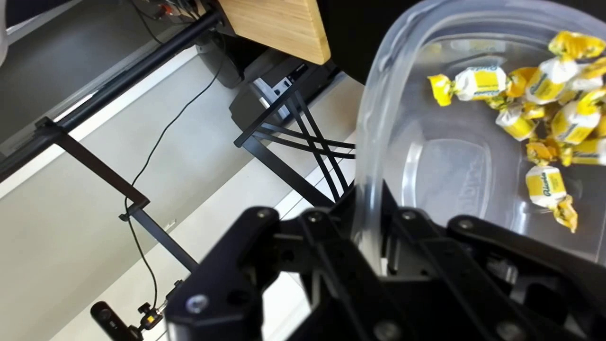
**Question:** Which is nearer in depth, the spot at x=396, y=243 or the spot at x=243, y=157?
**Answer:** The spot at x=396, y=243.

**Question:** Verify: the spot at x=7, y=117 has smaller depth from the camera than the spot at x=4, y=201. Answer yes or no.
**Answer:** No.

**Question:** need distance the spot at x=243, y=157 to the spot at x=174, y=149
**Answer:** Around 0.35m.

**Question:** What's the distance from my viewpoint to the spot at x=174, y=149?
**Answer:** Around 1.77m.

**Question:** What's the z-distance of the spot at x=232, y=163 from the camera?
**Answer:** Around 1.85m.

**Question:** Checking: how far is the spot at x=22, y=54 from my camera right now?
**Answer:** Around 1.87m.

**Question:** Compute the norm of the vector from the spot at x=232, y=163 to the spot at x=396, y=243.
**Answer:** Around 1.78m.

